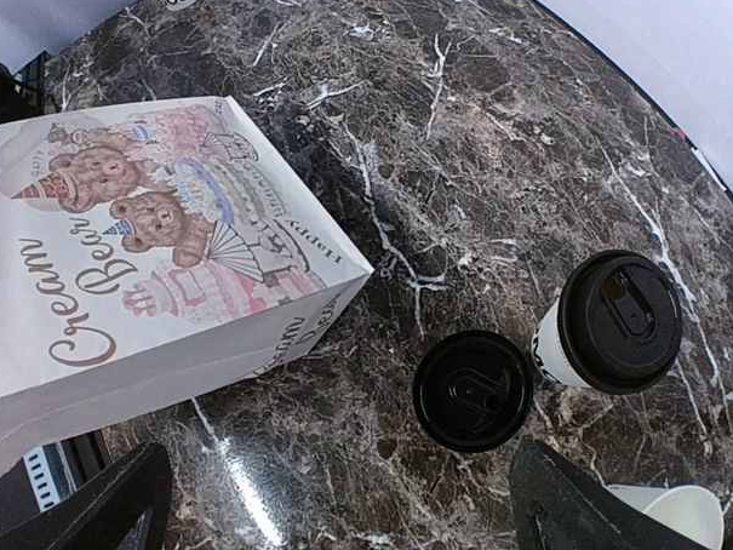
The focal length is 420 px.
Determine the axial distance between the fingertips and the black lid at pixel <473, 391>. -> 0.158 metres from the fingertips.
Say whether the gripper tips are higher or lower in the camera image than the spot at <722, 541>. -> The gripper tips are higher in the camera image.
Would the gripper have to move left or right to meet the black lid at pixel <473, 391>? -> The black lid at pixel <473, 391>? right.
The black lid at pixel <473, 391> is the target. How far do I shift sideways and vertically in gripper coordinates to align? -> Move the gripper 0.100 metres to the right and 0.127 metres down.
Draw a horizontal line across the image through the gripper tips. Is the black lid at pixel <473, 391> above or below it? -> The black lid at pixel <473, 391> appears above the gripper tips in the image.
